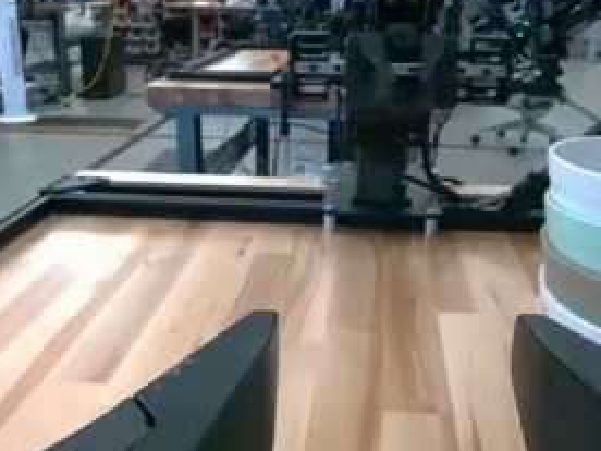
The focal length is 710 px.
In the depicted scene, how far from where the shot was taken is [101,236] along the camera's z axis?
73.0 cm

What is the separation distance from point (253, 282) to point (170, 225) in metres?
0.181

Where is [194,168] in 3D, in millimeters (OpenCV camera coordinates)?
(-299, -162, 2045)

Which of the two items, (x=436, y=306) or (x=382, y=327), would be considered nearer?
(x=382, y=327)

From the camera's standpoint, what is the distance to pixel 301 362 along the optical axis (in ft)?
1.630

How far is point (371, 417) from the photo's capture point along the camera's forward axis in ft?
1.420

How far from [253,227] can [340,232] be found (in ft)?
0.308

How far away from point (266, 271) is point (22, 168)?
13.029 feet

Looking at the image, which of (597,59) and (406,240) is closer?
(406,240)

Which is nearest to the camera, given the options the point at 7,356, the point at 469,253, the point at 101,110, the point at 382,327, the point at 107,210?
the point at 7,356

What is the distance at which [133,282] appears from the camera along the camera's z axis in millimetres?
624

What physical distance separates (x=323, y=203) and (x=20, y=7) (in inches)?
214.04

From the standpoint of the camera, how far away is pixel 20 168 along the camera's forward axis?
4.269m

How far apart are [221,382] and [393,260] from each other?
0.603m

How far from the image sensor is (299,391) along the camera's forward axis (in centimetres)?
46.0

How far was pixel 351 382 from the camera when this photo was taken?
0.471m

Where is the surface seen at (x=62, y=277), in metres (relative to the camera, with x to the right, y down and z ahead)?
(-0.209, 0.046, 0.633)

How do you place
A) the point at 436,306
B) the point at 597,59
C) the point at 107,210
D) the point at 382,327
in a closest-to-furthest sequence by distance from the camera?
the point at 382,327, the point at 436,306, the point at 107,210, the point at 597,59

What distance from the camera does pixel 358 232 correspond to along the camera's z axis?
75.0 centimetres

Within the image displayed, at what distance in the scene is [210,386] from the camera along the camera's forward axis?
0.260ft

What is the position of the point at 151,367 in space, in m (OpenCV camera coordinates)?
(-0.102, 0.097, 0.491)

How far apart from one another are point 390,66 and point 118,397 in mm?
315
